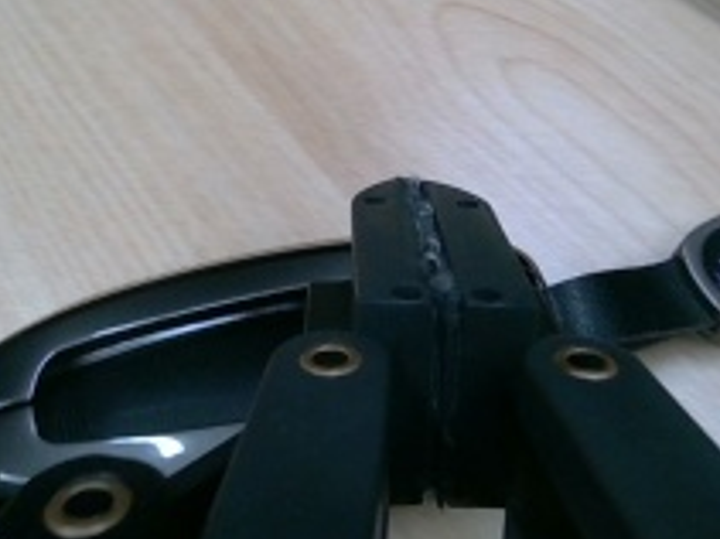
Input: Of the spot at pixel (168, 107) and the fob at (148, 359), which one is farther from the camera?
Output: The spot at pixel (168, 107).
Input: Tell me the distance from the viewpoint to the spot at pixel (571, 127). In inches, please.
Output: 5.6 inches.
Input: The spot at pixel (523, 325) nearer to the lens than the spot at pixel (619, 158)?
Output: Yes.
Input: Tell me which of the spot at pixel (554, 189) and the spot at pixel (667, 322) sits nearer to the lens.
Output: The spot at pixel (667, 322).
Input: What distance is the spot at pixel (342, 240) from the camera at? In inches, please.
Output: 4.6 inches.
Input: Compute the norm of the vector from the spot at pixel (667, 322) to the fob at (148, 359). In inches, please.
Output: 3.0 inches.
Input: Based on this photo, what's the distance between the spot at pixel (554, 189) and the spot at pixel (342, 240)? In inches, please.
Output: 1.7 inches.
